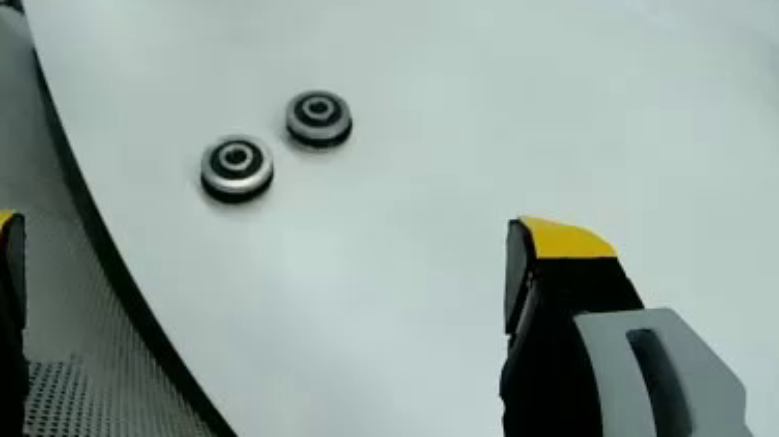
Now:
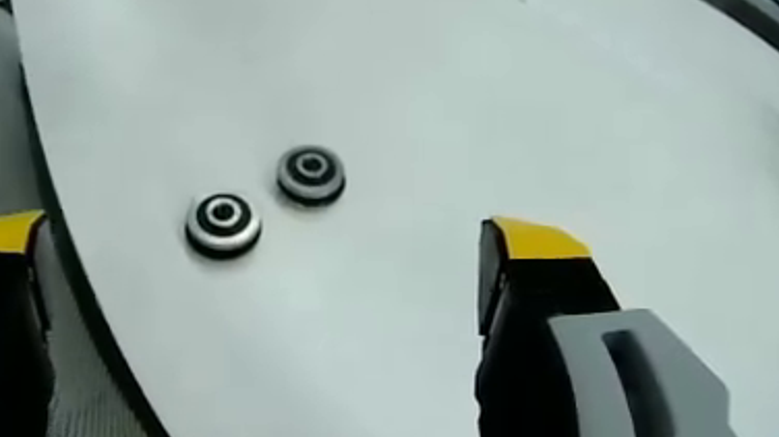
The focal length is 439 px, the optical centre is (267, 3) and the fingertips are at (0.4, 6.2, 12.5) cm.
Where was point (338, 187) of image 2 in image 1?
[345, 128]
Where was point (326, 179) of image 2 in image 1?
[332, 120]
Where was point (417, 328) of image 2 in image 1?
[434, 268]
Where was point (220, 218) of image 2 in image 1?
[233, 163]
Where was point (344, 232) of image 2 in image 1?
[355, 173]
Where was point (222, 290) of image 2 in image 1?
[238, 235]
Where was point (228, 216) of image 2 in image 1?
[241, 160]
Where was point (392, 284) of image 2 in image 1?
[406, 223]
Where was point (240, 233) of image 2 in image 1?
[253, 177]
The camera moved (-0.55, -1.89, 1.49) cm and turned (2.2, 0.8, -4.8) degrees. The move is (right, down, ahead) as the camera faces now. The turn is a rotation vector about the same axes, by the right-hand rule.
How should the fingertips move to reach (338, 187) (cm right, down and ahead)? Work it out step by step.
Same point in image 1: (345, 128)
Lens distortion: too large to triangulate
Estimated depth ≈ 25.3 cm
Right of the camera ≈ 4.4 cm
Down from the camera ≈ 11.4 cm
From the fingertips = (right, down, depth) - fingertips = (4.4, 11.4, 25.3) - (0.4, 6.2, 12.5) = (4.0, 5.2, 12.8) cm
Would closing now pinch that exact spot? no
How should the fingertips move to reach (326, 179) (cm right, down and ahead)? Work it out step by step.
Same point in image 1: (332, 120)
Lens distortion: too large to triangulate
Estimated depth ≈ 25.0 cm
Right of the camera ≈ 3.6 cm
Down from the camera ≈ 10.7 cm
From the fingertips = (right, down, depth) - fingertips = (3.6, 10.7, 25.0) - (0.4, 6.2, 12.5) = (3.2, 4.5, 12.5) cm
Would closing now pinch that exact spot? no
